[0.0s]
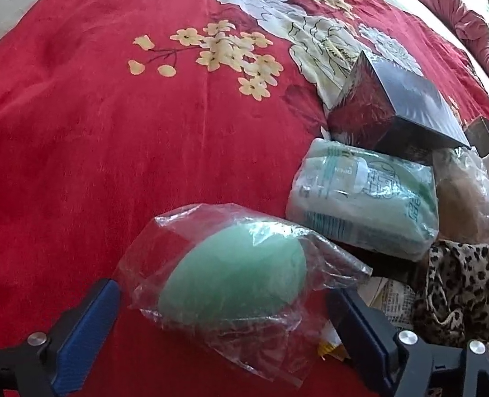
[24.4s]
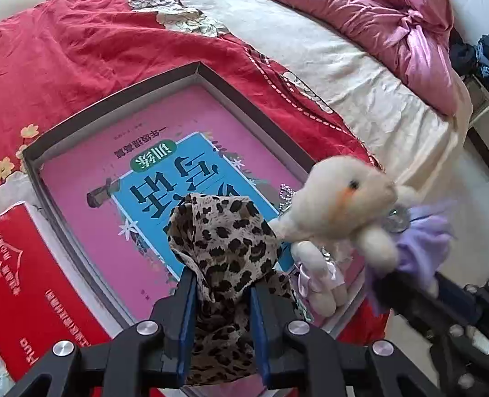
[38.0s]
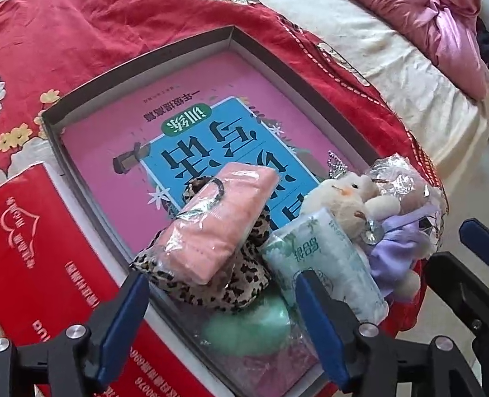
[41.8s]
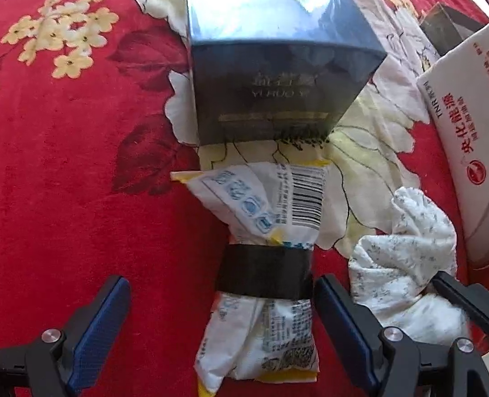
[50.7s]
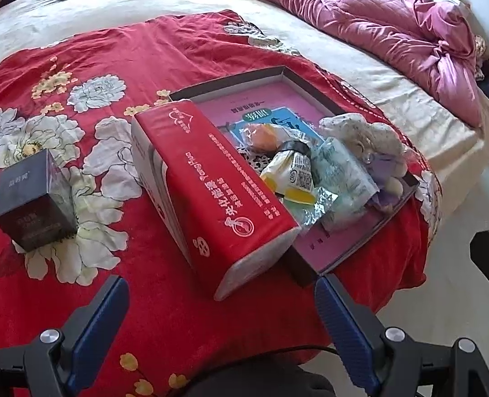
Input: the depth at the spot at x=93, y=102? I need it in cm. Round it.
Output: 38 cm
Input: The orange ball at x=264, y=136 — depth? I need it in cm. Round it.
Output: 30 cm
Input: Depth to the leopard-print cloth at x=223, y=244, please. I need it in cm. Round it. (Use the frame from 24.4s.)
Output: 11 cm
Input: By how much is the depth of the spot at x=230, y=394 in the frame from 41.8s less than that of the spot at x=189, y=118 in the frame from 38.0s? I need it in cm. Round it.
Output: 14 cm
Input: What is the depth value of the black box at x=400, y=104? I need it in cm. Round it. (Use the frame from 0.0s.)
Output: 13 cm
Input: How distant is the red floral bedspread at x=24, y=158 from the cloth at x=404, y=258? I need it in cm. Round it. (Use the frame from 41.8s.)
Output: 19 cm
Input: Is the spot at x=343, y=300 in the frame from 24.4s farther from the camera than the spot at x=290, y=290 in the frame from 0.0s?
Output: Yes
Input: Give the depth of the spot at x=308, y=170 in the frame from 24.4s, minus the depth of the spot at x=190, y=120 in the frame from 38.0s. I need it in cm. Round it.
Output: 4 cm
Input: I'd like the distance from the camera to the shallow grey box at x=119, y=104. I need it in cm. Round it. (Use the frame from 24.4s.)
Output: 26 cm
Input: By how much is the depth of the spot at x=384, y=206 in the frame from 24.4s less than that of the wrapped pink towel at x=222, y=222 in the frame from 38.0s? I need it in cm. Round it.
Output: 4 cm
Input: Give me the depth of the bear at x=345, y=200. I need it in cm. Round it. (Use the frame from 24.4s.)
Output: 13 cm
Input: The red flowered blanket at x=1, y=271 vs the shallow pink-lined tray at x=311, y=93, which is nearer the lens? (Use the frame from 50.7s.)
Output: The red flowered blanket
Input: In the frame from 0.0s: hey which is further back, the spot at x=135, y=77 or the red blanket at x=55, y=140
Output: The spot at x=135, y=77
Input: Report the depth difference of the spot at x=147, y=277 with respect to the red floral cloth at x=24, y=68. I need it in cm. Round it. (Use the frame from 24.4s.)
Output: -6 cm
